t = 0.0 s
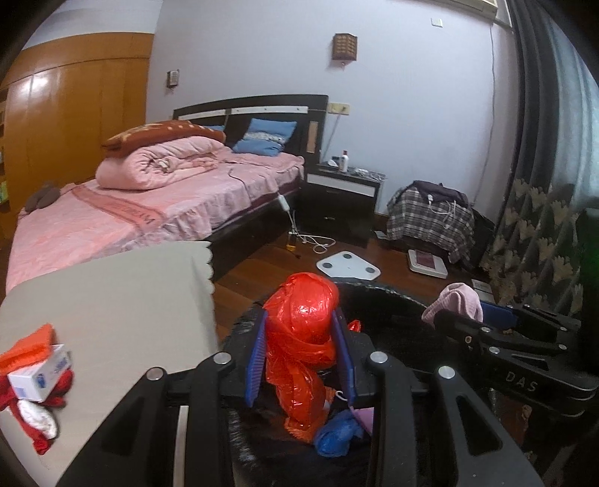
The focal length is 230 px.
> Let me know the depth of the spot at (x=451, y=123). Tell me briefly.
3.8 ft.
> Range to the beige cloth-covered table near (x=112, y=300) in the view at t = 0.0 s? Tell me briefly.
Its depth is about 0.9 ft.
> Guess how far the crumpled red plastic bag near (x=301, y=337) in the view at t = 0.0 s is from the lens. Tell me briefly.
About 0.4 ft.
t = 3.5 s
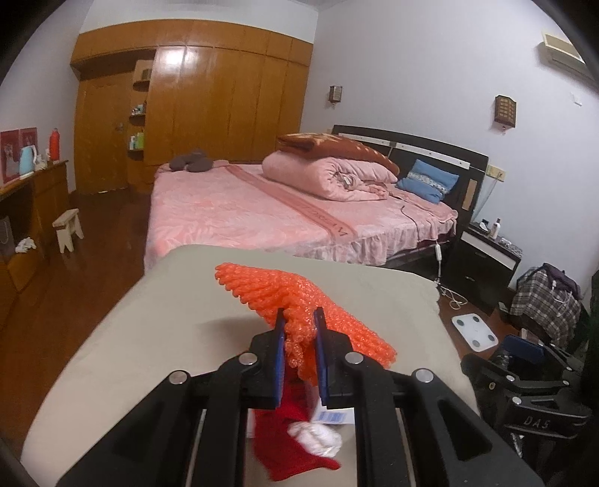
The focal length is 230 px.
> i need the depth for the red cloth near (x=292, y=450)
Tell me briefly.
0.4 ft, roughly.
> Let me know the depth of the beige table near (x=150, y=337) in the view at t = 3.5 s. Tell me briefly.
It's roughly 0.8 ft from the lens.
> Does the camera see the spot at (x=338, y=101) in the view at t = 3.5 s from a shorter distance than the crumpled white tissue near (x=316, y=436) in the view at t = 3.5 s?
No.
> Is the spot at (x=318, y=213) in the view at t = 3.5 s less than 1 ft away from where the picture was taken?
No.
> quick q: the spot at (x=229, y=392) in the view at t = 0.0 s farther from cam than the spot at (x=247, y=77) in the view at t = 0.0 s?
No.
